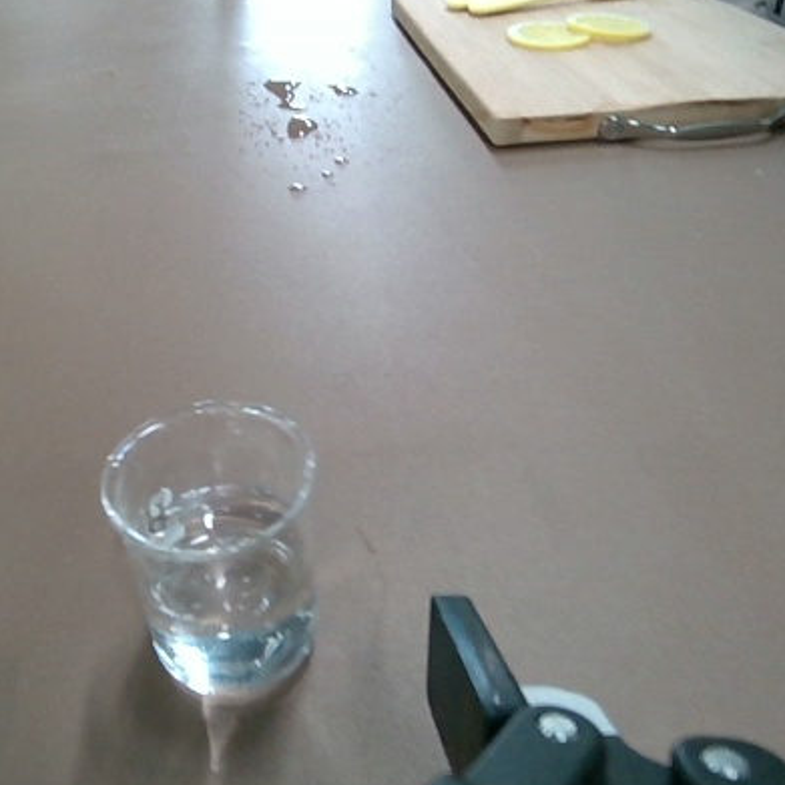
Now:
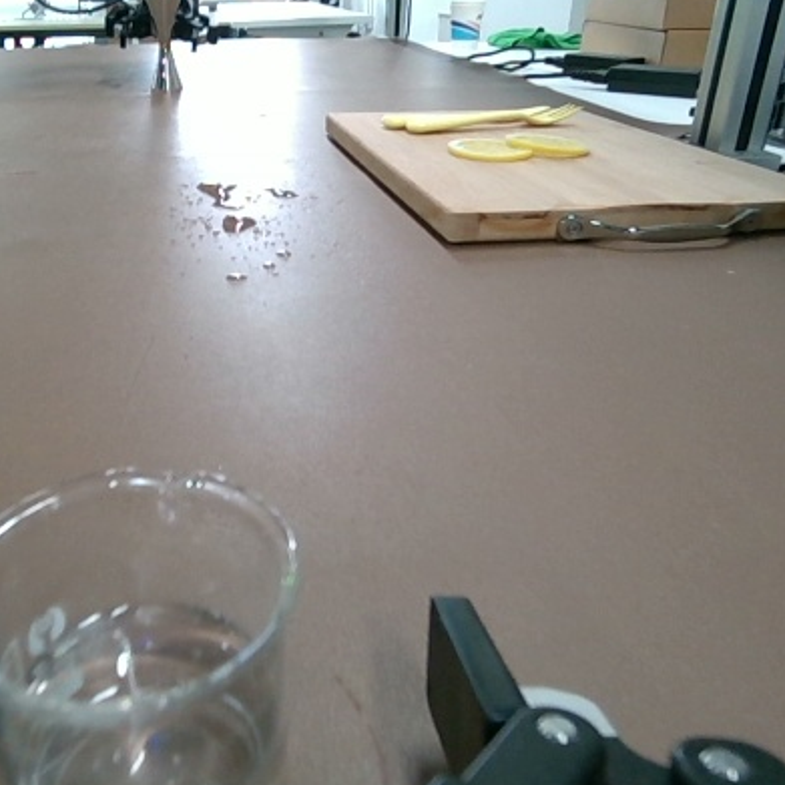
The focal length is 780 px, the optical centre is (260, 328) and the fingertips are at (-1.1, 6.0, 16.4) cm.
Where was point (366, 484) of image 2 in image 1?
[393, 385]
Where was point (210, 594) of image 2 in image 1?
[264, 479]
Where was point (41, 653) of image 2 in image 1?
[157, 515]
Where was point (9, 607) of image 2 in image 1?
[137, 489]
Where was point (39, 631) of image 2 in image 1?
[156, 502]
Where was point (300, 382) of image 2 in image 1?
[347, 293]
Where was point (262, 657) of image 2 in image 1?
[303, 517]
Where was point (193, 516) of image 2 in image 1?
[252, 432]
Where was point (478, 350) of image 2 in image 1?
[504, 260]
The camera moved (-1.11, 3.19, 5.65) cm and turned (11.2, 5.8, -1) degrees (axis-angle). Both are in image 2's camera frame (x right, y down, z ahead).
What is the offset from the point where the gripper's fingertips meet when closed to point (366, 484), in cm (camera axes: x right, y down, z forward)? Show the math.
In image 1: (393, 385)
Lens distortion: small
Corrected for the turn = (393, 385) rotated by (-11.2, -5.8, 1) degrees = (313, 543)
Parallax in y = 543 - 484 = 59 px
Pixels from centre = 543 - 328 = 215 px
Depth = (focal length * move down - pixels from centre * move ahead) / parallax = (780 * 3.19 - 215 * 5.65) / 59 = (2488.2 - 1214.75) / 59 = 1273.45 / 59 = 21.6 cm
Right of the camera = (x - centre x) * depth / focal length = (366 - 260) * 21.6 / 780 = 2.9 cm
Down from the camera = (y - centre y) * depth / focal length = (484 - 328) * 21.6 / 780 = 4.3 cm
From the fingertips = (right, down, depth) - fingertips = (2.9, 4.3, 21.6) - (-1.1, 6.0, 16.4) = (4.0, -1.7, 5.2) cm
Between the fingers? no
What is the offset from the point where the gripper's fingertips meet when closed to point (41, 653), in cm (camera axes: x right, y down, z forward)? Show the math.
In image 1: (157, 515)
Lens distortion: small, but the parallax is too slight for a reliable depth
Depth by eye ~ 16.0 cm
Right of the camera = (x - centre x) * depth / focal length = (41 - 260) * 16.0 / 780 = -4.5 cm
Down from the camera = (y - centre y) * depth / focal length = (653 - 328) * 16.0 / 780 = 6.7 cm
From the fingertips = (right, down, depth) - fingertips = (-4.5, 6.7, 16.0) - (-1.1, 6.0, 16.4) = (-3.4, 0.7, -0.4) cm
Between the fingers? maybe
